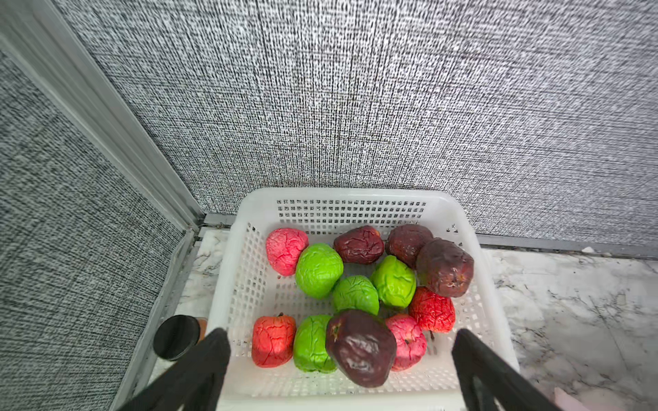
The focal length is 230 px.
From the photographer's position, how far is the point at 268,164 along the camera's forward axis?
372 mm

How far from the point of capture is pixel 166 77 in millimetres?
264

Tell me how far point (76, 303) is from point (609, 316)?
796 millimetres

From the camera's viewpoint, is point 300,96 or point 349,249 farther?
point 349,249

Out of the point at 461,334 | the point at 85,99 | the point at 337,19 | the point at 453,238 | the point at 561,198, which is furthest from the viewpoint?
the point at 561,198

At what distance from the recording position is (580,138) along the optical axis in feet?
1.03

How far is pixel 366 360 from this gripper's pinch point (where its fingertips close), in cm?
17.6

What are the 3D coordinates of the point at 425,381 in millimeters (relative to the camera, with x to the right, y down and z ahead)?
(107, 193, 276)

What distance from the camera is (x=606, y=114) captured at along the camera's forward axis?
283mm

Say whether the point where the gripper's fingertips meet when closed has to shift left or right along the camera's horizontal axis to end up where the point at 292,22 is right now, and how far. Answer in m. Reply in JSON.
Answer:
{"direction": "left", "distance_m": 0.042}

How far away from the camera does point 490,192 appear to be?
40.2cm

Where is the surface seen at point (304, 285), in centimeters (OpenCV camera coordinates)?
(-4.5, 10.3, 33.0)

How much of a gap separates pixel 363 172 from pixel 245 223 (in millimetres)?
196

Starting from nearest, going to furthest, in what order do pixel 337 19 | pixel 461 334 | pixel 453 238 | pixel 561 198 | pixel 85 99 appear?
pixel 461 334 → pixel 337 19 → pixel 85 99 → pixel 453 238 → pixel 561 198

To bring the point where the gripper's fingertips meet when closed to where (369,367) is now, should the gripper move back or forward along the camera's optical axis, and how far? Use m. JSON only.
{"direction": "forward", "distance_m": 0.144}

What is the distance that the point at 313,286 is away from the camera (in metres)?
0.33

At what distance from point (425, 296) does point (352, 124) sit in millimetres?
244

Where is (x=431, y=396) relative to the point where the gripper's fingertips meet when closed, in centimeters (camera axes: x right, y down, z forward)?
(9.8, 13.1, 14.2)

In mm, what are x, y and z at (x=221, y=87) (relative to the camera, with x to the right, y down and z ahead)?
(-136, -135, 272)

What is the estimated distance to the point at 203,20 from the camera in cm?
21.8

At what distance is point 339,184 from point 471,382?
340 millimetres

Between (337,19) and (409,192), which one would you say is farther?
(409,192)

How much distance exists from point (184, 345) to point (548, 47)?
18.66 inches

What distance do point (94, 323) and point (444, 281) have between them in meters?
0.46

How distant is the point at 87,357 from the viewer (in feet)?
0.99

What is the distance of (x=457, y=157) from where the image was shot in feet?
1.14

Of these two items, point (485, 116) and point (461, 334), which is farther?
point (485, 116)
